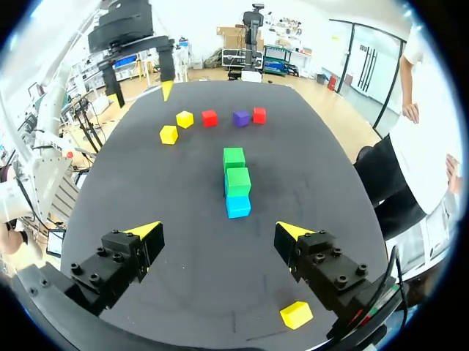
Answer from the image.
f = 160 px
Input: Pick the farther one: the green cube near <238, 186> or the red cube near <209, 116>.
Output: In this photo, of the green cube near <238, 186> and the red cube near <209, 116>, the more distant one is the red cube.
Input: How much is the width of the green cube near <238, 186> (inches)?
Output: Measured across, the green cube near <238, 186> comes to 1.2 inches.
Input: Could you tell me how far apart the purple cube near <242, 117> and the red cube near <209, 116> really are (inches)?
Output: A straight line from the purple cube near <242, 117> to the red cube near <209, 116> would be 3.1 inches long.
